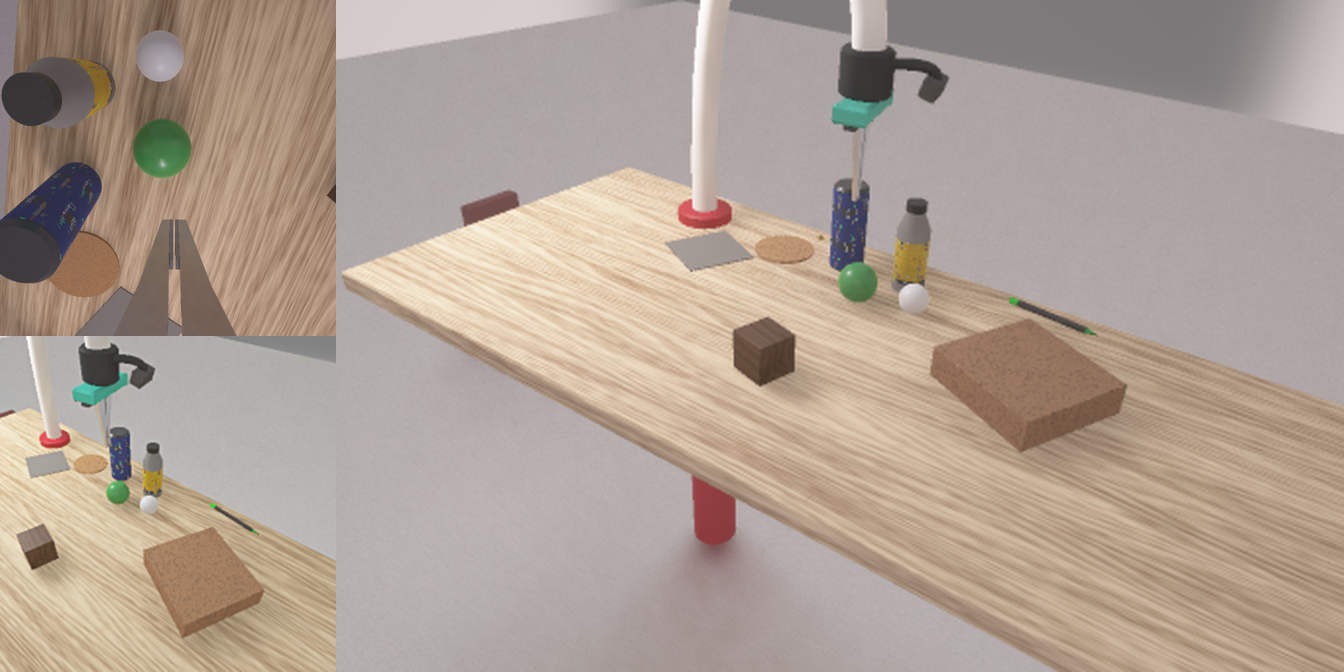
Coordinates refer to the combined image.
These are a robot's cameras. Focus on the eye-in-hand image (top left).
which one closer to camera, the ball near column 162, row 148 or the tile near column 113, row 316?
ball
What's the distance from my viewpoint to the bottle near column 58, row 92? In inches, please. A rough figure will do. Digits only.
7
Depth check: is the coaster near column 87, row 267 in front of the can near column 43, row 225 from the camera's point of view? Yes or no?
No
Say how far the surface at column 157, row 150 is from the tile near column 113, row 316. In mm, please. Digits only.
252
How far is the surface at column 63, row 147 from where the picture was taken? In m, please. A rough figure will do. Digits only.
0.32
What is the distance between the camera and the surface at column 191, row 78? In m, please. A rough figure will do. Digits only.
0.29
